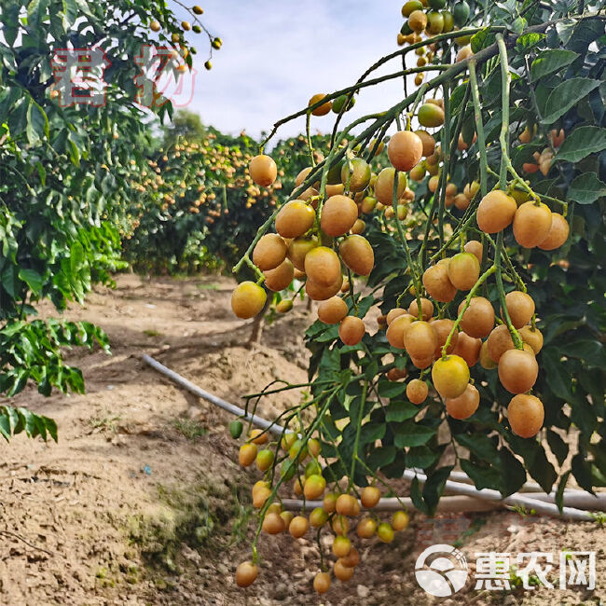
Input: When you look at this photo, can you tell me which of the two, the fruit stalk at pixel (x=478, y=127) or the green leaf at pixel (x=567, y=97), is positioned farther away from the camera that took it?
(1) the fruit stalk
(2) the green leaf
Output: 2
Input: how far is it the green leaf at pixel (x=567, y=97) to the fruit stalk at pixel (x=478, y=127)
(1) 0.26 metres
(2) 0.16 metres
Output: 2
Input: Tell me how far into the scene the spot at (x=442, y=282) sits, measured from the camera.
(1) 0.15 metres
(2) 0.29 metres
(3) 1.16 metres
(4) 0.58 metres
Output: 4
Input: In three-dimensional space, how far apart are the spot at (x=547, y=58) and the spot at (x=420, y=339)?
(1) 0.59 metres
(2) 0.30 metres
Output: 2
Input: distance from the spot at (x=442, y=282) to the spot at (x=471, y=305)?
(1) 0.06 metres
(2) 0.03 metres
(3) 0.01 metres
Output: 2
